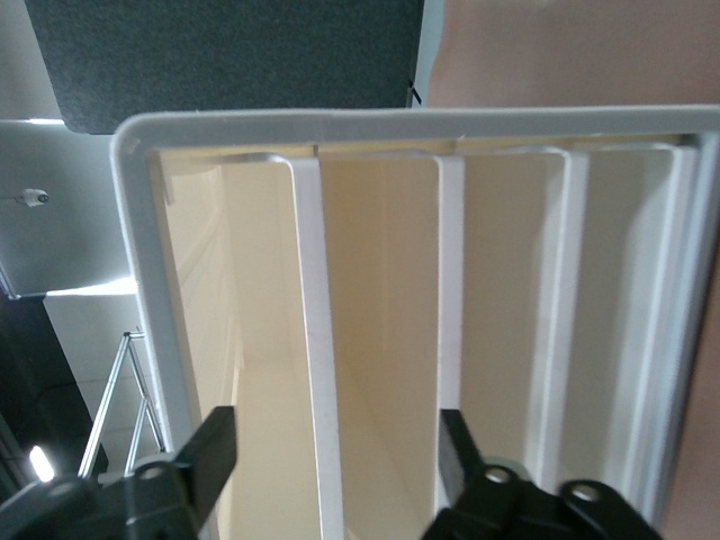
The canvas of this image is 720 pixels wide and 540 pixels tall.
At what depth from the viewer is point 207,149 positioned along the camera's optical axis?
0.164 meters

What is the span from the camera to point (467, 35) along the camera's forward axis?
19.29 inches

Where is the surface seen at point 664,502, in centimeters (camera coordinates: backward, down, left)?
(-27.5, 14.5, -19.1)

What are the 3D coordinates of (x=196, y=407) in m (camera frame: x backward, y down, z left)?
(-0.194, 0.060, 0.075)

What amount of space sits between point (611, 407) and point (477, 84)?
0.355 meters

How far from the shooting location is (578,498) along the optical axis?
0.099 meters

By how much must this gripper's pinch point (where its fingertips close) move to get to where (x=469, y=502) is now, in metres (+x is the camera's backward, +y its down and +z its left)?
(0.067, -0.011, -0.034)

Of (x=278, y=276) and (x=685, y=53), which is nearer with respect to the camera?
(x=685, y=53)

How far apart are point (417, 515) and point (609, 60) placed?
34.1 cm

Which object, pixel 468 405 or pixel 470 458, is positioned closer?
pixel 470 458

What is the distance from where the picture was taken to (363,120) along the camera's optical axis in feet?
0.571

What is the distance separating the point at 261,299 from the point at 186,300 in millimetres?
367

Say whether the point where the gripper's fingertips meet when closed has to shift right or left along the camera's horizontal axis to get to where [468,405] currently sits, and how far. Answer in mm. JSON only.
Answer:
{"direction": "right", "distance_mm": 71}

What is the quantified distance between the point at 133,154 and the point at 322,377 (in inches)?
4.55

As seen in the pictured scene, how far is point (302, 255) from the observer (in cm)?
18.0

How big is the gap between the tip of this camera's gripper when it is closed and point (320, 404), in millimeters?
34

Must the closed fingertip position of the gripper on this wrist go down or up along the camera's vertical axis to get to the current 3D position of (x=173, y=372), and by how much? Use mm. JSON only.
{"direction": "up", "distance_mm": 21}

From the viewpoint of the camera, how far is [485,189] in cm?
21.6

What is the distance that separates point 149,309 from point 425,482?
20.9 centimetres

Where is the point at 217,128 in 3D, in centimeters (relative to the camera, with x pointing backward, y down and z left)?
(-16.1, -5.4, 5.4)

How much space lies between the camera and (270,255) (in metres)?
0.543

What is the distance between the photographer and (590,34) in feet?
1.030

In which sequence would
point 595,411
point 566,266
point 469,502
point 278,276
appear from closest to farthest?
point 469,502, point 566,266, point 595,411, point 278,276

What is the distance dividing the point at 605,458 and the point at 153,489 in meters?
0.291

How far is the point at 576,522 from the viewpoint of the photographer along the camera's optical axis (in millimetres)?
94

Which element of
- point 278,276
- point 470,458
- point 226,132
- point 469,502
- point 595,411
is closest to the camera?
point 469,502

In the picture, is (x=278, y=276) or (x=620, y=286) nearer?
(x=620, y=286)
